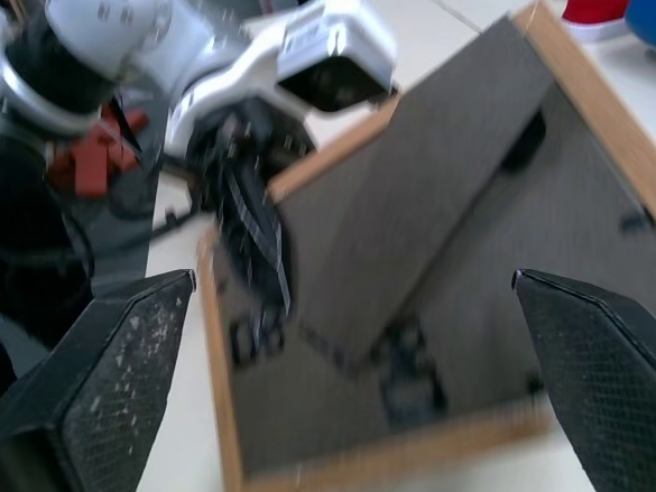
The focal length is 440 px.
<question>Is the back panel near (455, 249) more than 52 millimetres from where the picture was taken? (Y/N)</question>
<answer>Y</answer>
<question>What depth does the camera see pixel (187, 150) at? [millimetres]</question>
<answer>Close to 221 millimetres.</answer>
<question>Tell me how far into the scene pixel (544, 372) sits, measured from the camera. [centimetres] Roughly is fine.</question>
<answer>Close to 9 centimetres.</answer>
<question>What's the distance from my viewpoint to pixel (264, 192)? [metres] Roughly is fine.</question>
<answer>Maybe 0.18 metres.</answer>
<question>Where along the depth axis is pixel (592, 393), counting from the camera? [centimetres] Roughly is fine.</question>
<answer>That's 7 centimetres.</answer>
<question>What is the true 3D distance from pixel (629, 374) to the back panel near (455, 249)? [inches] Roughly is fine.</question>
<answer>That's roughly 3 inches.</answer>
